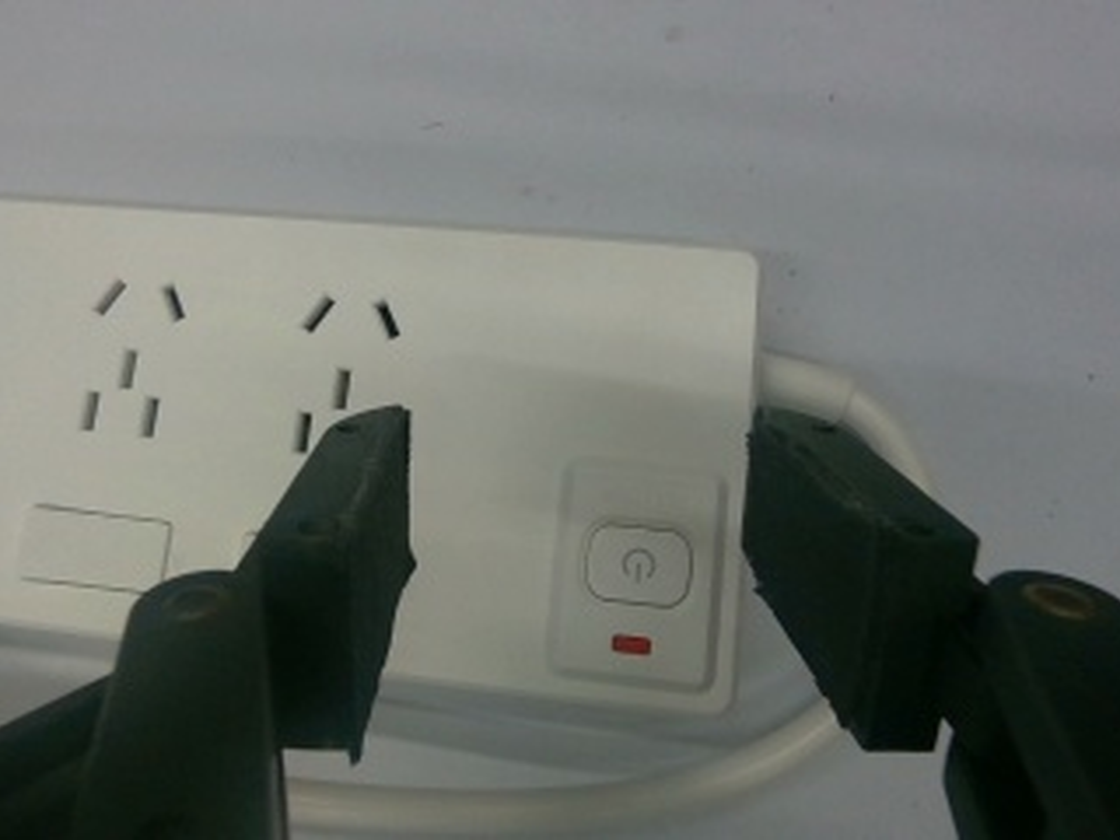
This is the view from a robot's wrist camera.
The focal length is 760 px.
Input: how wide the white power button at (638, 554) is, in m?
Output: 0.013 metres.
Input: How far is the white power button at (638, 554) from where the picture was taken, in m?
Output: 0.131 metres.
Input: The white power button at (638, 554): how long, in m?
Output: 0.018 metres.
